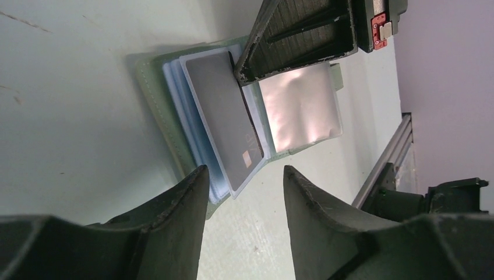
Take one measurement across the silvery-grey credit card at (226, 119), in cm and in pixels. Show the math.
Physical size ≈ 8.7 cm
Opposite edges: (205, 56), (246, 179)
Size in pixels = √((246 - 205)² + (179 - 56)²) = 130 px
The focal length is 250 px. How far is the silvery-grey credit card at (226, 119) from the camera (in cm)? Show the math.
Depth = focal length × physical size / size in pixels = 250 × 8.7 / 130 = 16.7 cm
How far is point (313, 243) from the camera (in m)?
0.078
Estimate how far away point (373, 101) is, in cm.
41.8
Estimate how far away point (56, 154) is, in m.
0.111
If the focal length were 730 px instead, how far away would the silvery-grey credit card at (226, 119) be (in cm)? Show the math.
Depth = focal length × physical size / size in pixels = 730 × 8.7 / 130 = 48.9 cm
